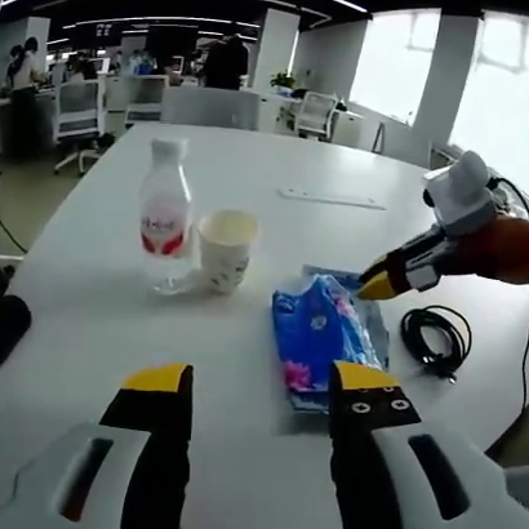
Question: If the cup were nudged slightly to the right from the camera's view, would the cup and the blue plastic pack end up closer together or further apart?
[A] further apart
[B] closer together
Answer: B

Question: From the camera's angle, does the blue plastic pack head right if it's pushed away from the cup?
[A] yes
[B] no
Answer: A

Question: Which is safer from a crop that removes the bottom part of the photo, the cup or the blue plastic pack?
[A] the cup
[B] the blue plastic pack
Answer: A

